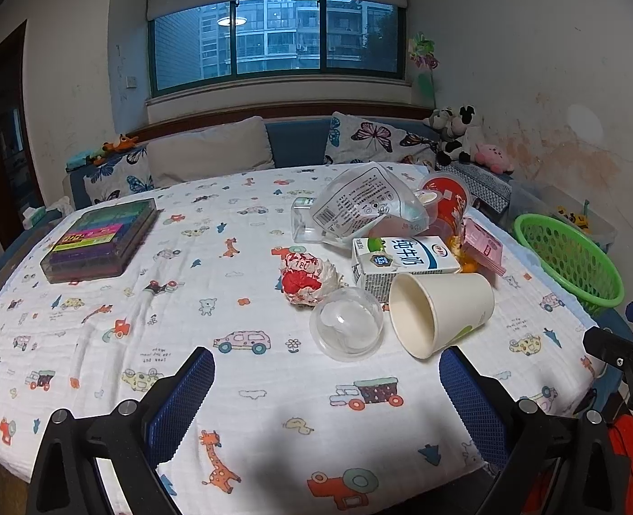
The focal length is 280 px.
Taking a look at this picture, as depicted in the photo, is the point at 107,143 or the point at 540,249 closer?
the point at 540,249

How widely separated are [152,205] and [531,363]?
0.632 m

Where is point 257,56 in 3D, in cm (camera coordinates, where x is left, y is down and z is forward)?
(46.0, -154.5, 169.5)

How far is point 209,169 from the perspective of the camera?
1146 millimetres

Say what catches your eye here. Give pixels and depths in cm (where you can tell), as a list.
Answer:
- milk carton (402,263): 26.7 cm
- clear dome lid (347,323)
- clear plastic bag (364,202)
- cushioned bench (295,144): 132.6 cm
- tipped paper cup (442,313): 19.5 cm
- crumpled red-and-white wrapper (306,277): 25.5 cm

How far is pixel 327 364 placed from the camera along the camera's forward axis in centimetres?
22.2

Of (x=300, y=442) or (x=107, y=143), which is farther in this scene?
(x=107, y=143)

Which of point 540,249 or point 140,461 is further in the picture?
point 540,249

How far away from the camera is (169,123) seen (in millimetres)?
1378

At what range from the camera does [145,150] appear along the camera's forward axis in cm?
111.9

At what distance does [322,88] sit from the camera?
1.790 meters

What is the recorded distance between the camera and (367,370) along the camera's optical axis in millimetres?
215

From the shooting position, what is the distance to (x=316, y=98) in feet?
5.990

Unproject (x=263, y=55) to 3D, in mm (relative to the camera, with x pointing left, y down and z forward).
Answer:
(416, -1550, 1702)

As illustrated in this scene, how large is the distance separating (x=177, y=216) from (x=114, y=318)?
0.889 ft

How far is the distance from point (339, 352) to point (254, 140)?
118.9 cm

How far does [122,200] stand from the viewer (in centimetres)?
59.7

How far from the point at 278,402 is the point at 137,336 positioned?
170 mm
